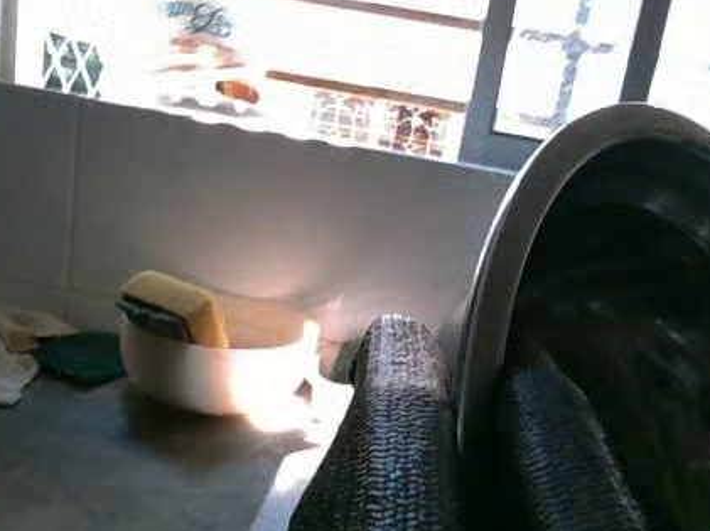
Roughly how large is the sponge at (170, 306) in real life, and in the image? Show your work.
Physical size ≈ 7.0 cm
Endpoints: (122, 293), (224, 322)
Apparent size = √((224 − 122)² + (322 − 293)²) = 106 px
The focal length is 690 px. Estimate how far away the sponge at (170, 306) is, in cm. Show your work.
Distance from the camera = focal length × physical size / apparent size = 690 × 7.0 / 106 = 45.6 cm
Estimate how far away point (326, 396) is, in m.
0.50
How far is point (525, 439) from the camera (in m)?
0.07
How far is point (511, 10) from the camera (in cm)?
63.3
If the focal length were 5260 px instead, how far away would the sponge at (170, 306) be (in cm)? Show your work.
Distance from the camera = focal length × physical size / apparent size = 5260 × 7.0 / 106 = 347.4 cm
